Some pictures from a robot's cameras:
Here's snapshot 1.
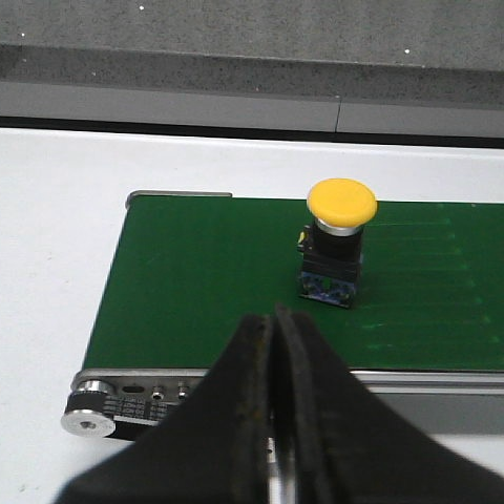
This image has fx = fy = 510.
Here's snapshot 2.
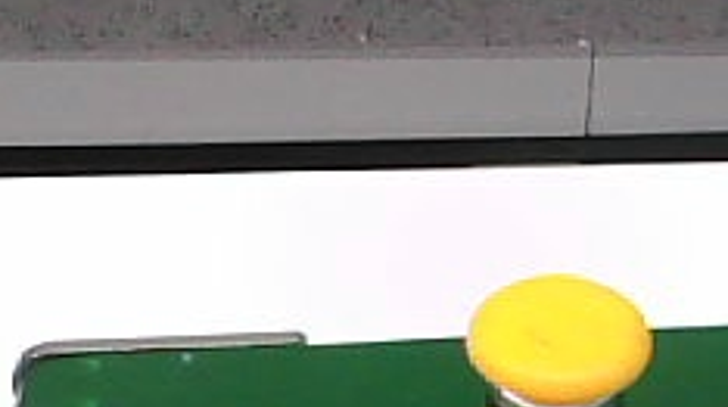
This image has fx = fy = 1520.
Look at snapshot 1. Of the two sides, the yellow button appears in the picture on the right.
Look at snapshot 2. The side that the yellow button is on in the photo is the right.
